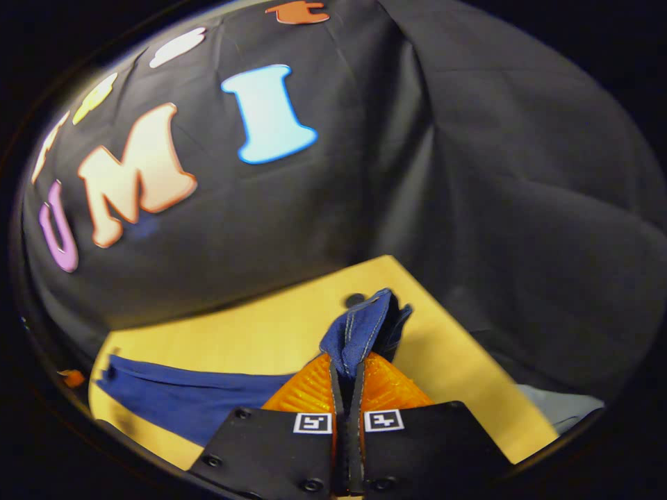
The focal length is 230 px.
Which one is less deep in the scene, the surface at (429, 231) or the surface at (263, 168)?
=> the surface at (263, 168)
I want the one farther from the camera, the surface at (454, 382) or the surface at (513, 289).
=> the surface at (513, 289)
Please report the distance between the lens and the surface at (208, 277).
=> 501 mm
